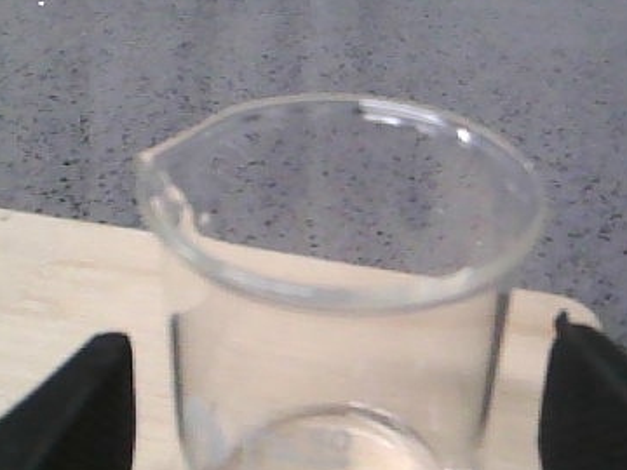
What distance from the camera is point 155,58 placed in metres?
0.344

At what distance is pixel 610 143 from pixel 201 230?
0.470 ft

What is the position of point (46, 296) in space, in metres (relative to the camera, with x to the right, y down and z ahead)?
(-0.054, 0.012, 0.179)

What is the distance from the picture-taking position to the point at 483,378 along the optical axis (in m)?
0.167

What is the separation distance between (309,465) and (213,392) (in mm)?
24

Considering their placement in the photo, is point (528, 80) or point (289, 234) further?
point (528, 80)

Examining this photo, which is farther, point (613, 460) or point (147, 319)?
point (147, 319)

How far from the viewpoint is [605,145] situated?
0.288 meters

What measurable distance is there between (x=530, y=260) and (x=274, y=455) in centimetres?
11.0

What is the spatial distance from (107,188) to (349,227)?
0.072 meters

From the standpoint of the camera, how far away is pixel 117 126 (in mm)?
289

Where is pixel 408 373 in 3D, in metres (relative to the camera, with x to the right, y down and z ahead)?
(0.017, 0.025, 0.158)

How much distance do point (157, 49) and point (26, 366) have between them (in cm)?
21.8

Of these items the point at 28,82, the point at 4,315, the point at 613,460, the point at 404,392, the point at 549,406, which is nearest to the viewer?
the point at 613,460

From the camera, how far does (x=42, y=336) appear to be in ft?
0.553

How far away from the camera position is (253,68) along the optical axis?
1.111 feet

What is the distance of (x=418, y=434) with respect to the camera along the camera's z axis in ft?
0.490

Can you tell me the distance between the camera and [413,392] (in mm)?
155

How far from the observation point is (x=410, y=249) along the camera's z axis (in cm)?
24.6

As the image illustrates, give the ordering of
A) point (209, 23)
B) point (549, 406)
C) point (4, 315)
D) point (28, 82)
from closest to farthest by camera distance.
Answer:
point (549, 406) → point (4, 315) → point (28, 82) → point (209, 23)

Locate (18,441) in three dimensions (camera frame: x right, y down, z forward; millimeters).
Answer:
(-29, 20, 87)

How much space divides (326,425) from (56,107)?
0.650ft
